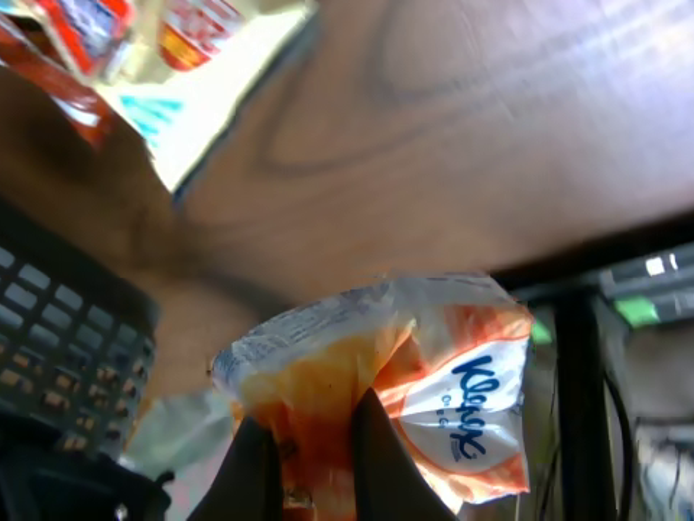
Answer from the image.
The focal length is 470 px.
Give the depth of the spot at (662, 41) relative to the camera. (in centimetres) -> The spot at (662, 41) has a depth from the camera of 20.3 centimetres.
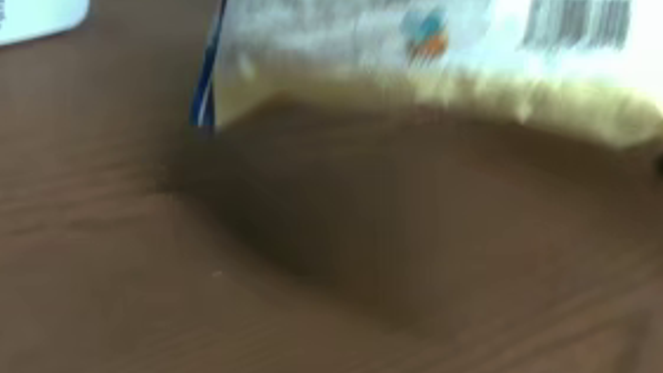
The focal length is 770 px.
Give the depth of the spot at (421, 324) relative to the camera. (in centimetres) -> The spot at (421, 324) has a depth from the camera of 38.2 centimetres.
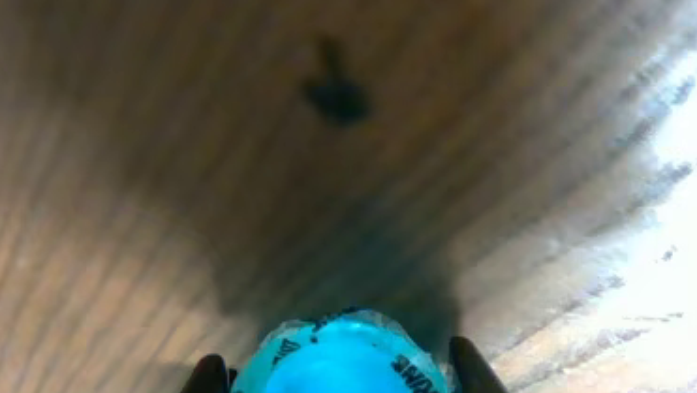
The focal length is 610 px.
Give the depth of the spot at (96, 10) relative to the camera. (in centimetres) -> The spot at (96, 10) has a depth from the camera of 8.1 centimetres.
